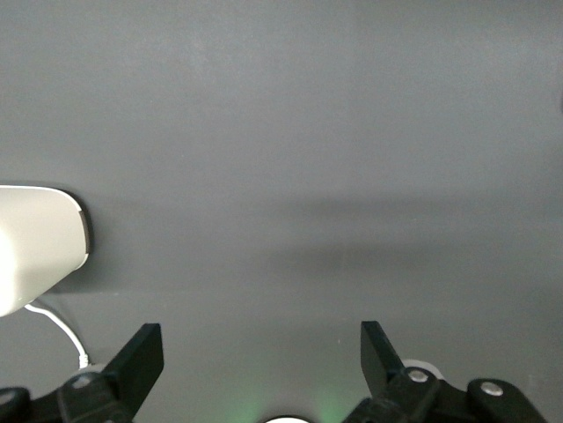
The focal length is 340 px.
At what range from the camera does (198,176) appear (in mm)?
513

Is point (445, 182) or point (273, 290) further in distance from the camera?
point (273, 290)

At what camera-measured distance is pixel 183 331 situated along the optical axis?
0.593m

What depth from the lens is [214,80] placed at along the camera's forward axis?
474 mm

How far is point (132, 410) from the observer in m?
0.120

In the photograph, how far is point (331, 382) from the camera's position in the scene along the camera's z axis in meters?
0.628

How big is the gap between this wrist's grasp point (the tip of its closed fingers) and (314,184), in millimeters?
376

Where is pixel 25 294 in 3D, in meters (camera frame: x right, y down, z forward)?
(-0.311, 0.095, 0.406)

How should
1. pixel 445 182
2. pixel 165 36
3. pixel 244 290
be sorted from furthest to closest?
pixel 244 290
pixel 445 182
pixel 165 36

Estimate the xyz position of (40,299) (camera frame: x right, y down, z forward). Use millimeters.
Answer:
(-409, 141, 568)

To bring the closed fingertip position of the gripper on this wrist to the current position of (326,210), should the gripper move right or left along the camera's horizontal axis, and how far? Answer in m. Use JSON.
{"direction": "right", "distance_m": 0.076}

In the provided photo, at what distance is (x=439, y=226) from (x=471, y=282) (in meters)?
0.122

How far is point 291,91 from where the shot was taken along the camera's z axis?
479mm

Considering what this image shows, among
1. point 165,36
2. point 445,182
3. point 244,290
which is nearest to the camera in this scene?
point 165,36

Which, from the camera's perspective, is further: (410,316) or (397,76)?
(410,316)

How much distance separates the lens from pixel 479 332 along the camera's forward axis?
23.65 inches

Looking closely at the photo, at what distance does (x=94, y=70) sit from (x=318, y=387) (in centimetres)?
63.5

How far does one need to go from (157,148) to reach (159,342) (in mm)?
403

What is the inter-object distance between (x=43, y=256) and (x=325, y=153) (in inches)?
15.75

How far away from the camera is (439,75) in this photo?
47.6 cm

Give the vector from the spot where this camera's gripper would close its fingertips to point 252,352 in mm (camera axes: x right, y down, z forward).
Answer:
(-47, 181, 442)

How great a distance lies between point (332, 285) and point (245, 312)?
0.154m

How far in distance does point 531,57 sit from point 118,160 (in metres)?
0.608

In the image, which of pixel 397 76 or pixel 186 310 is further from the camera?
pixel 186 310

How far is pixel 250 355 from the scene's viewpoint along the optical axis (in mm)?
609

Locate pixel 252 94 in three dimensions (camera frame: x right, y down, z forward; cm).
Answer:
(-4.5, -17.0, 48.0)

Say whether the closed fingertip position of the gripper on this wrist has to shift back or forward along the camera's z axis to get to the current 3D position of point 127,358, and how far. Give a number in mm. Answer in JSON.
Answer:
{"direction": "back", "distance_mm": 43}
